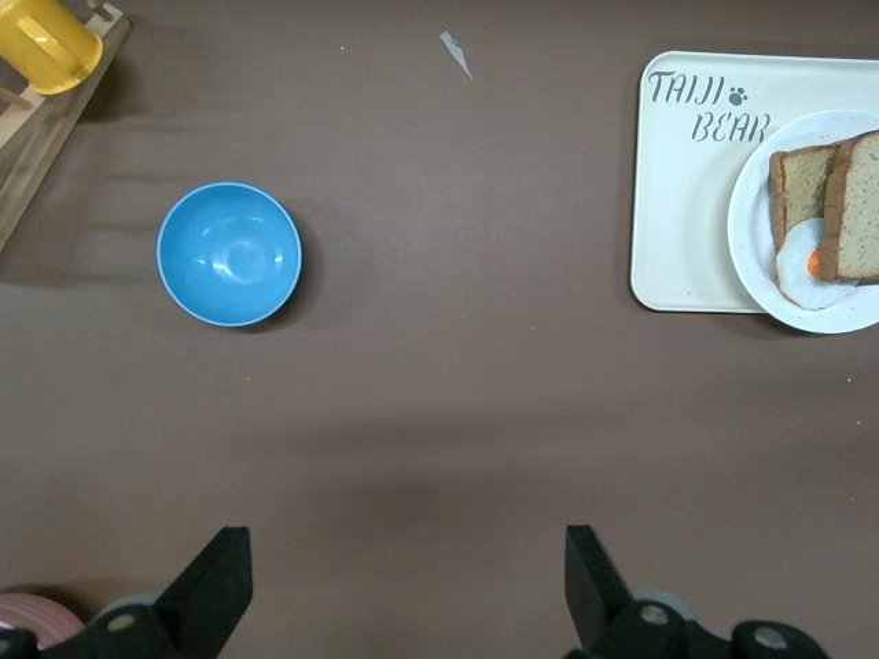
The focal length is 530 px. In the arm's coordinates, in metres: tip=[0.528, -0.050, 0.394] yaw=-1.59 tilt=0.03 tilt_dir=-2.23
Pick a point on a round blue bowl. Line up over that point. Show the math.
Round blue bowl: at (230, 247)
Going straight down, the gripper lands at: (426, 356)
Offset right in the picture: about -0.195 m
Offset up in the picture: about 0.116 m
Picture right, in the arm's axes = (cos(yaw), sin(yaw)) = (cos(-1.59), sin(-1.59)) = (-0.019, -1.000)
Picture up, in the arm's axes = (-sin(yaw), cos(yaw)) = (1.000, -0.019)
Move = offset right * picture right + offset up * picture up = -0.195 * (-0.019, -1.000) + 0.116 * (1.000, -0.019) = (0.120, 0.193) m
Goal = tip + move = (0.528, -0.050) + (0.120, 0.193) = (0.648, 0.143) m
Length of the move = sqrt(0.120^2 + 0.193^2) = 0.227 m
Lined up before the move (within 0.02 m)? 0.227 >= 0.02, so no
